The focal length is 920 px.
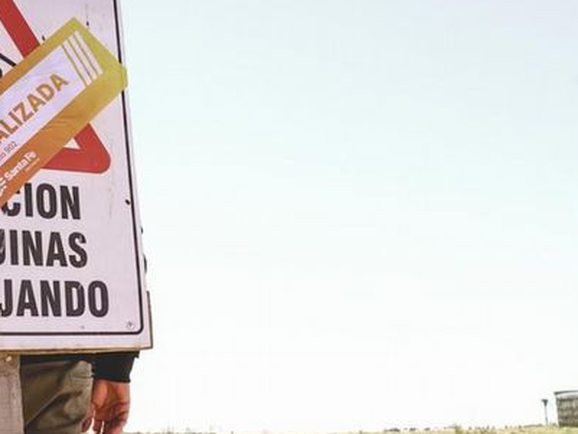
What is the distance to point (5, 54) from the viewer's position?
202 centimetres

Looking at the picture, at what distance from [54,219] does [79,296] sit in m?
0.17

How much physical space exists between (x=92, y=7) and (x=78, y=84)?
22 centimetres

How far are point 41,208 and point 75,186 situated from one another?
10 centimetres

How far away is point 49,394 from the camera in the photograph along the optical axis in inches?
86.8

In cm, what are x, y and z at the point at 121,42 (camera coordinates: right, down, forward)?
(-40, -41, 218)

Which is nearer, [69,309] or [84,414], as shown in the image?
[69,309]

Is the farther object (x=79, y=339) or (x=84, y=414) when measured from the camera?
(x=84, y=414)

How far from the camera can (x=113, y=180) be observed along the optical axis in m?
2.04

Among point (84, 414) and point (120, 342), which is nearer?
point (120, 342)

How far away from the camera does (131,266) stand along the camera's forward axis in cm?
201

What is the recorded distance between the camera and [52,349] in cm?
183

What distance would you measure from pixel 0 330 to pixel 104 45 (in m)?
0.74

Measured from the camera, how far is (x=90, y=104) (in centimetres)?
207

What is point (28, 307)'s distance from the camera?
184 cm

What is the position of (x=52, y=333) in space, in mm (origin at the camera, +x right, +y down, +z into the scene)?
(-476, 235, 1837)

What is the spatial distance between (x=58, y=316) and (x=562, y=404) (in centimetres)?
2483

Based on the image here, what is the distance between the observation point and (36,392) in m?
2.18

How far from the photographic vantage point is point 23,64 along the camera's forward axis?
2038 mm

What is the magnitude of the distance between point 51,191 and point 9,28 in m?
0.39

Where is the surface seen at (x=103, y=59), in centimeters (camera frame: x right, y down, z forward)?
(-43, -37, 214)
